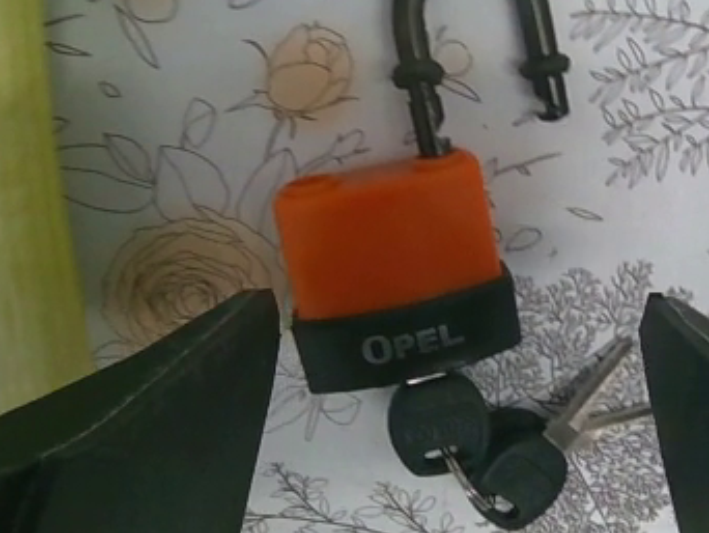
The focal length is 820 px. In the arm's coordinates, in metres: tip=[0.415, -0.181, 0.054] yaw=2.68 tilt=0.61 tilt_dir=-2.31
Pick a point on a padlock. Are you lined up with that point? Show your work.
Padlock: pixel (403, 287)
Spot straight below the gripper: (447, 287)
Offset right in the image ≈ -0.008 m
Offset up in the image ≈ 0.001 m
Image right, in the arm's axes = (cos(yaw), sin(yaw)) = (cos(2.68), sin(2.68)) = (-0.895, 0.445)
Image up, in the arm's axes = (-sin(yaw), cos(yaw)) = (-0.445, -0.895)
Move = offset right · image right + offset up · image up = -0.008 · (-0.895, 0.445) + 0.001 · (-0.445, -0.895) = (0.007, -0.004) m
Goal = tip + move = (0.415, -0.181) + (0.007, -0.004) = (0.422, -0.185) m
Distance to move = √(0.007² + (-0.004)²) = 0.008 m
Lined up (within 0.02 m)? 0.008 < 0.02, so yes
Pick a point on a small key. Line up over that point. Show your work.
Small key: pixel (434, 415)
Spot straight below the gripper: (447, 287)
Offset right in the image ≈ -0.002 m
Offset up in the image ≈ -0.032 m
Image right, in the arm's axes = (cos(yaw), sin(yaw)) = (cos(2.68), sin(2.68)) = (-0.895, 0.445)
Image up, in the arm's axes = (-sin(yaw), cos(yaw)) = (-0.445, -0.895)
Move = offset right · image right + offset up · image up = -0.002 · (-0.895, 0.445) + (-0.032) · (-0.445, -0.895) = (0.016, 0.028) m
Goal = tip + move = (0.415, -0.181) + (0.016, 0.028) = (0.431, -0.153) m
Distance to move = √(0.016² + 0.028²) = 0.032 m
Lined up before moving (within 0.02 m)? 0.032 ≥ 0.02, so no
